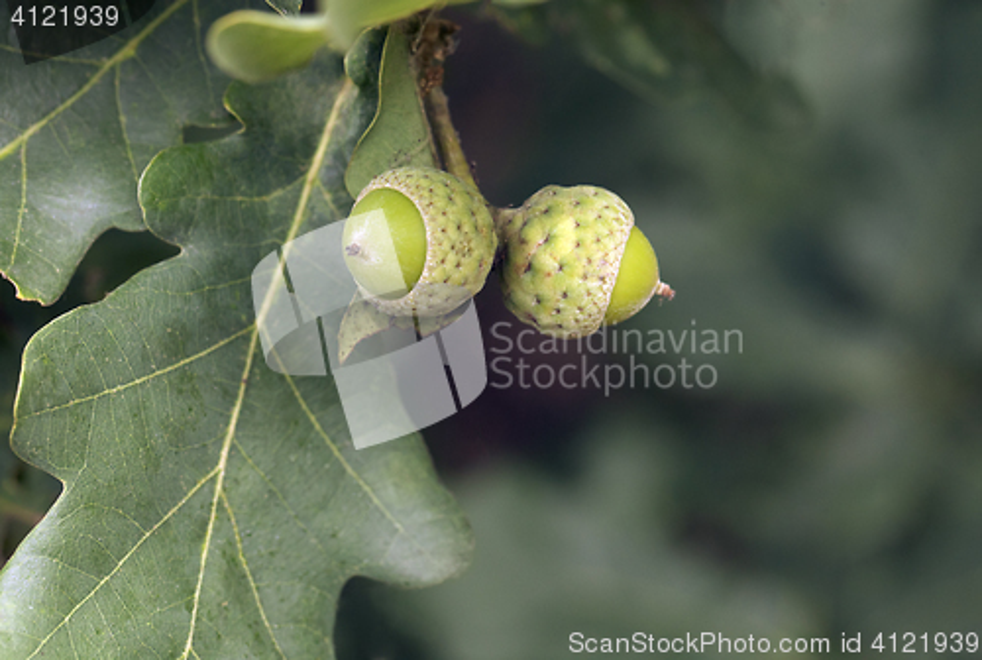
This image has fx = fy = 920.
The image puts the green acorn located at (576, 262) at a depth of 96 mm.
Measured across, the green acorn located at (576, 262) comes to 16 mm.
